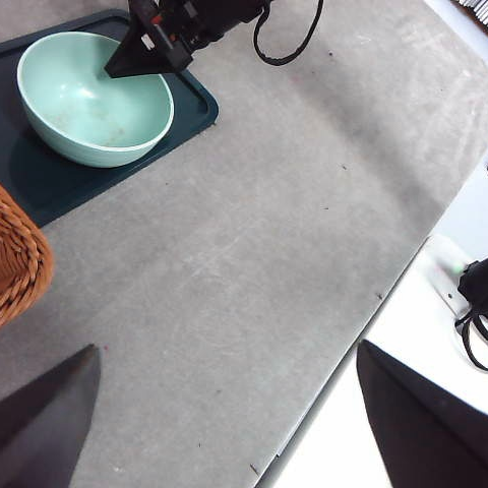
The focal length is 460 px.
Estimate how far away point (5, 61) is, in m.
0.41
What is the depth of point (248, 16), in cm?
37.3
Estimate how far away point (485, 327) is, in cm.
51.1
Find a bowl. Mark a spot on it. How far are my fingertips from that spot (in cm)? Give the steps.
Where the fingertips would meet: pixel (234, 355), depth ≈ 12.3 cm
Bowl: pixel (102, 121), depth ≈ 42.1 cm
Forward = object depth − fingertip depth = 42.1 − 12.3 = 29.8 cm
Right of the fingertips ≈ -11.8 cm
Down from the fingertips ≈ -14.2 cm
Distance = √(forward² + right² + down²) = √(29.8² + (-11.8)² + (-14.2)²) = 35.1 cm
